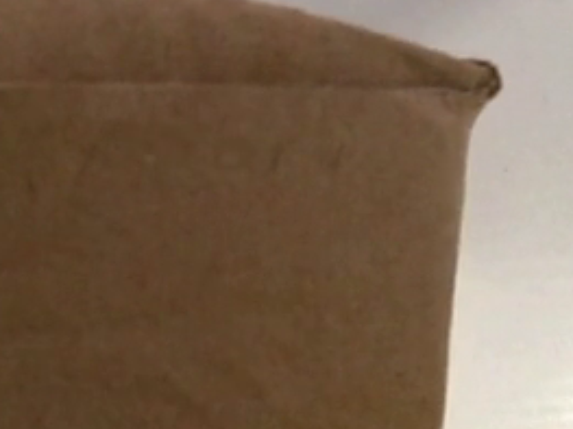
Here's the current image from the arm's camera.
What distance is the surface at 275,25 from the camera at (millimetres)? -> 61 mm from the camera.
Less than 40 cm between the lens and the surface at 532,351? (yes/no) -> Yes
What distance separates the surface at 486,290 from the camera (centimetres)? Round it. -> Estimated at 22 cm.
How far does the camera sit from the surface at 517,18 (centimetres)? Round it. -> That's 19 cm.
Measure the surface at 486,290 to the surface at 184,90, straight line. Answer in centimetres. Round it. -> ~18 cm
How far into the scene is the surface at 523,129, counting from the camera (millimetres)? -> About 201 mm from the camera.
